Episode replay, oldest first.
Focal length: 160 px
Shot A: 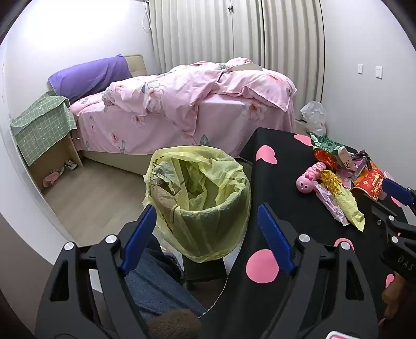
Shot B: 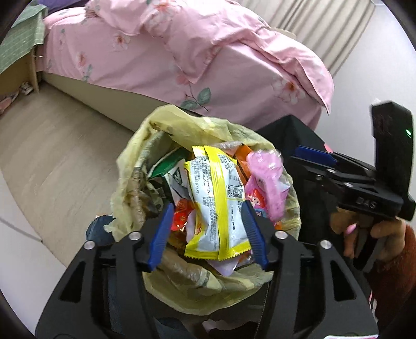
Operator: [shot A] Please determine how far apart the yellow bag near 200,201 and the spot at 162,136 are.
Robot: 20.6 inches
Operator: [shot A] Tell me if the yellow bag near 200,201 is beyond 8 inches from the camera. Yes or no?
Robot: yes
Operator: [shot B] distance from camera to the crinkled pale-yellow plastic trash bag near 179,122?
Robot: 6.9 inches
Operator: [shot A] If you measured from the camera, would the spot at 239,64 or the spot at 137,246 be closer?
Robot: the spot at 137,246
